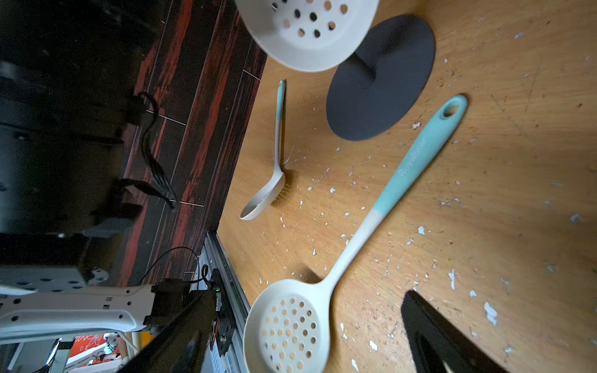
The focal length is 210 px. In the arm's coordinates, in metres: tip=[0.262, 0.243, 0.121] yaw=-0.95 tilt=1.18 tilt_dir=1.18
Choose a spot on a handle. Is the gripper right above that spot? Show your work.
Handle: pixel (440, 127)
Where the gripper would land: (425, 300)
Error right in the image: about 0.046 m
Error up in the image: about 0.118 m
Image right, in the arm's axes = (cos(yaw), sin(yaw)) = (cos(-0.95), sin(-0.95)) = (0.582, -0.813)
Image up, in the arm's axes = (-sin(yaw), cos(yaw)) = (0.813, 0.582)
Move = error right * image right + error up * image up = 0.046 * (0.582, -0.813) + 0.118 * (0.813, 0.582) = (0.123, 0.031) m
New position = tip + move = (0.262, 0.243) + (0.123, 0.031) = (0.385, 0.274) m
Distance to move = sqrt(0.123^2 + 0.031^2) = 0.127 m
Lined up (within 0.02 m)? 0.127 >= 0.02, so no
